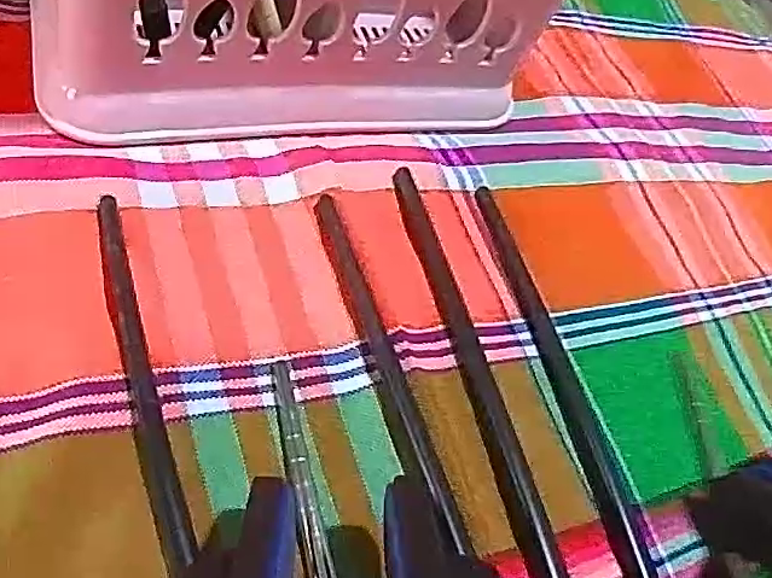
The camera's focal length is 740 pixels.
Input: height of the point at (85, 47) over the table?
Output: 20 mm
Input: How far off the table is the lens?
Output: 134 mm
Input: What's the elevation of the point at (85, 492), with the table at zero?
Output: 0 mm
